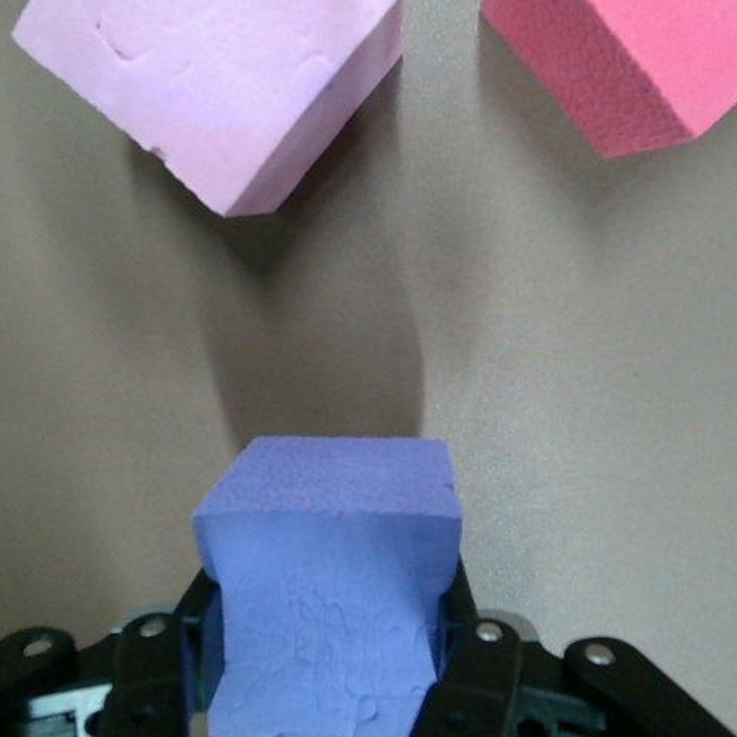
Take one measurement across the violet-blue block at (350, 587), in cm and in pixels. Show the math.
Physical size ≈ 5.1 cm
Edge pixels: (221, 587), (447, 587)
Size in the image = 447 - 221 = 226 px
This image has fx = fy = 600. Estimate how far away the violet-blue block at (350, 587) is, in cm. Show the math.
Distance = focal length · physical size / size in the image = 600 · 5.1 / 226 = 13.5 cm
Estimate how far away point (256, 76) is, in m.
0.13
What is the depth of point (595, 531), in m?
0.22
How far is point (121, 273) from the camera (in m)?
0.20
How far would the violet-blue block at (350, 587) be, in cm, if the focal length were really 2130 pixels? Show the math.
Distance = focal length · physical size / size in the image = 2130 · 5.1 / 226 = 48.1 cm
